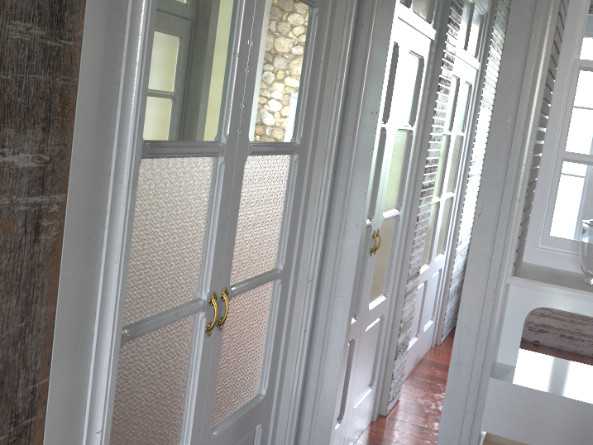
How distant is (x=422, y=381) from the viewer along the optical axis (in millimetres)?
4801

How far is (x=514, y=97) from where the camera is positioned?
2.33 metres

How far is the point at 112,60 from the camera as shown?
1305 mm

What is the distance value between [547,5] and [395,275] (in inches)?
77.3

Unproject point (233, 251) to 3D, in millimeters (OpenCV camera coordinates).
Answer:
(-173, 78, 2024)

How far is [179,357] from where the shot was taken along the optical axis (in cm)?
188

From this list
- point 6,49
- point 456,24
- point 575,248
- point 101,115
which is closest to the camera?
point 6,49

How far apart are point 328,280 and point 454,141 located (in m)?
2.57

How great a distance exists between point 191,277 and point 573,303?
4.54 feet

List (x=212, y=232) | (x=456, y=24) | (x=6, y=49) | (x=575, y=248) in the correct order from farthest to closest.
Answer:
(x=456, y=24), (x=575, y=248), (x=212, y=232), (x=6, y=49)

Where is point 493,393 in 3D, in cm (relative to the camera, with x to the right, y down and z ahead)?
(66, 57, 245)

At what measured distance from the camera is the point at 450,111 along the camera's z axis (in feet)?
15.3

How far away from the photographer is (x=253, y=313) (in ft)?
7.48

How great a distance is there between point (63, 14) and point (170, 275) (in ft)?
2.48

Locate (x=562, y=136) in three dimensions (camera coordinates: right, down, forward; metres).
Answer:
(0.95, -0.31, 2.60)

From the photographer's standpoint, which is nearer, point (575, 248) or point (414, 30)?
point (575, 248)

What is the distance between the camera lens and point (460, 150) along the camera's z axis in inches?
206

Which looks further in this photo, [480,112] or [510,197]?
[480,112]

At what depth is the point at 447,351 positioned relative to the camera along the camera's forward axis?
5.52 m

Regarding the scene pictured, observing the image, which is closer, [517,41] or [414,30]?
[517,41]

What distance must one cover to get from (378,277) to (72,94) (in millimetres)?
2629

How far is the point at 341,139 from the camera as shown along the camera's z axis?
101 inches

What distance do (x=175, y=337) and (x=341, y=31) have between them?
3.76 feet
